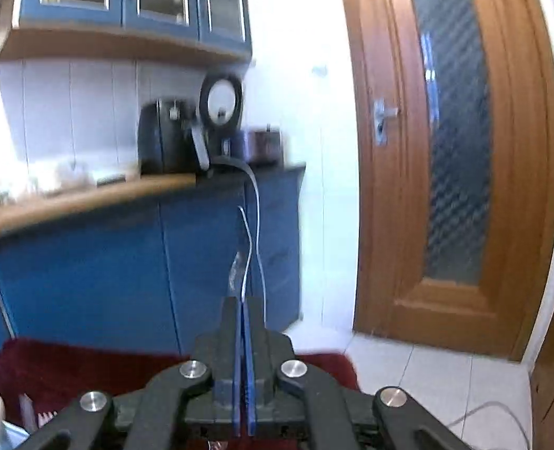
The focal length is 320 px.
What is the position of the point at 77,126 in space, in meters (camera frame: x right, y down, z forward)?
(-0.750, -0.382, 1.015)

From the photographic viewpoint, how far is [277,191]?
131.0cm

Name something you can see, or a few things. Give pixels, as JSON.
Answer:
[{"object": "metal spoon", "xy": [245, 264]}]

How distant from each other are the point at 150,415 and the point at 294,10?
157.5 centimetres

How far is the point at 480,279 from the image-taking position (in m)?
1.123

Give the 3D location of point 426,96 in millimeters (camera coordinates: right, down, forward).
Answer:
(582, -483, 1068)

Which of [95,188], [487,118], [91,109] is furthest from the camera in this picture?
[91,109]

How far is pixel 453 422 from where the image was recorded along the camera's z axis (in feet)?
2.755

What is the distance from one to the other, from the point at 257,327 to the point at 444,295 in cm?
134.1

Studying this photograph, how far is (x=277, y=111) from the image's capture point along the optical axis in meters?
1.437

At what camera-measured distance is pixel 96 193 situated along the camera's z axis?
2.384 feet

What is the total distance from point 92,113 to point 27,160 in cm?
33.0

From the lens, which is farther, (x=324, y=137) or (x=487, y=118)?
(x=324, y=137)

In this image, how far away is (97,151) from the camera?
1.110 m

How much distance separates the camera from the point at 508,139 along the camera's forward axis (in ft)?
3.113

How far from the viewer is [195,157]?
1.062 m

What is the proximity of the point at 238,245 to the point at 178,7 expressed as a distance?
3.092 ft

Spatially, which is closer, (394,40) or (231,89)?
(394,40)
